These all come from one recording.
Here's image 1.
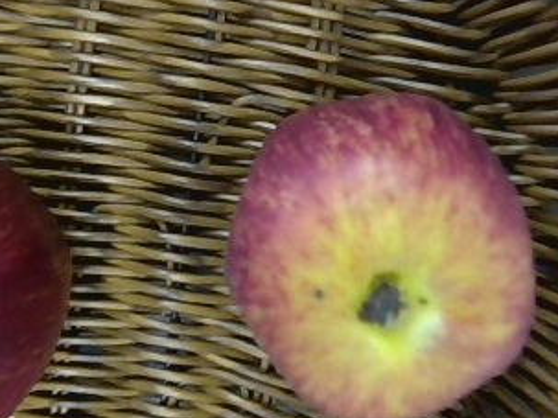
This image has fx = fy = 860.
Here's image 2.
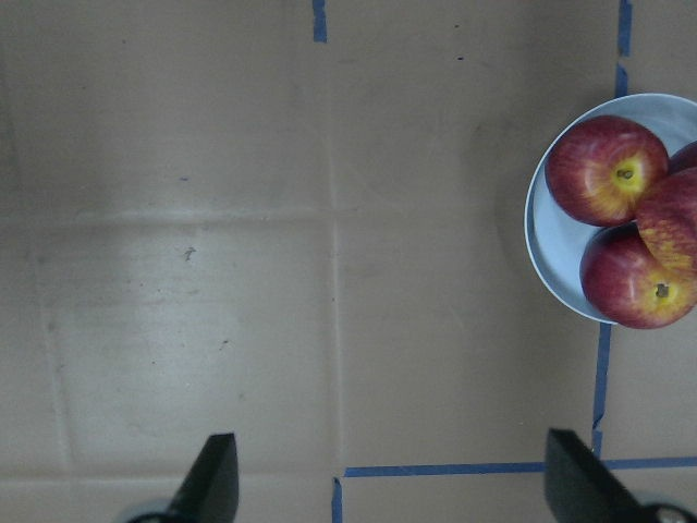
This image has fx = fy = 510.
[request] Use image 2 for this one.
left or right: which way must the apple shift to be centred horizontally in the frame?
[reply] left
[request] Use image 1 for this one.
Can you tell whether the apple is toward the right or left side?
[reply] right
